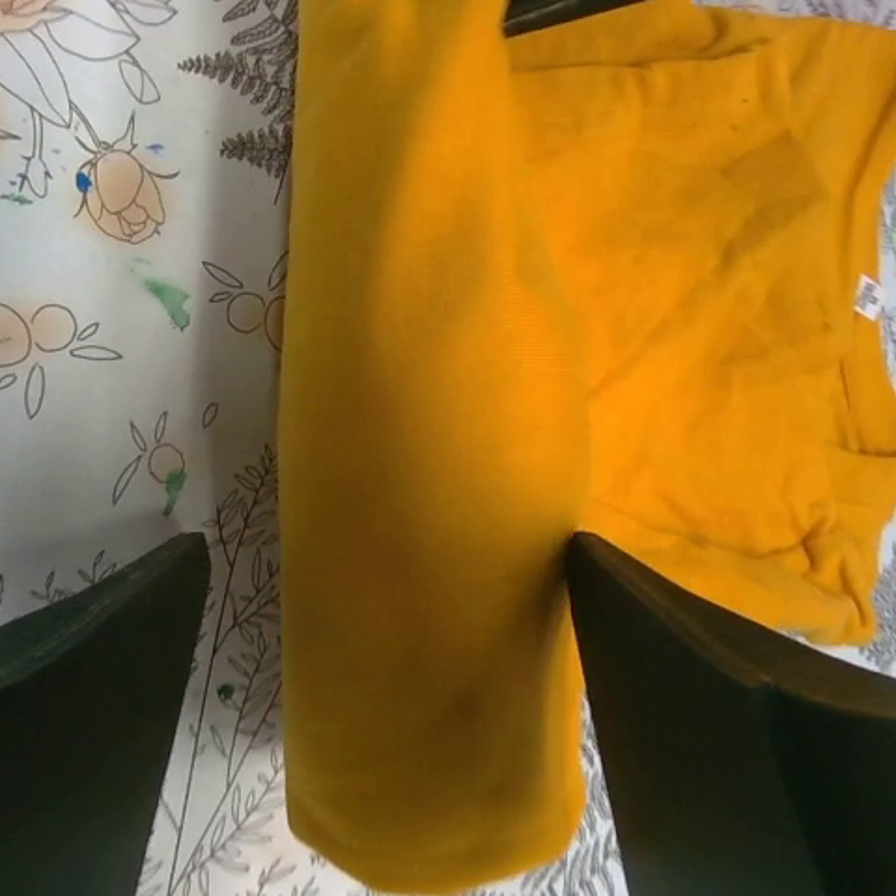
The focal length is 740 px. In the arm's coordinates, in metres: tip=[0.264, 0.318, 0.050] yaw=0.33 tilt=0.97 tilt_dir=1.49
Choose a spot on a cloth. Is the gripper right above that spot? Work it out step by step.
Cloth: pixel (602, 252)
Spot straight below the gripper: (385, 550)
Offset right in the image ~ 0.090 m
Offset up in the image ~ 0.079 m
Image right, in the arm's axes = (cos(yaw), sin(yaw)) = (cos(0.33), sin(0.33)) = (0.946, 0.324)
Image up, in the arm's axes = (-sin(yaw), cos(yaw)) = (-0.324, 0.946)
Move = offset right * image right + offset up * image up = 0.090 * (0.946, 0.324) + 0.079 * (-0.324, 0.946) = (0.060, 0.104) m
Target = tip + move = (0.264, 0.318) + (0.060, 0.104) = (0.324, 0.422) m
Distance to move = sqrt(0.060**2 + 0.104**2) = 0.120 m
Lined up (within 0.02 m)? 0.120 >= 0.02, so no
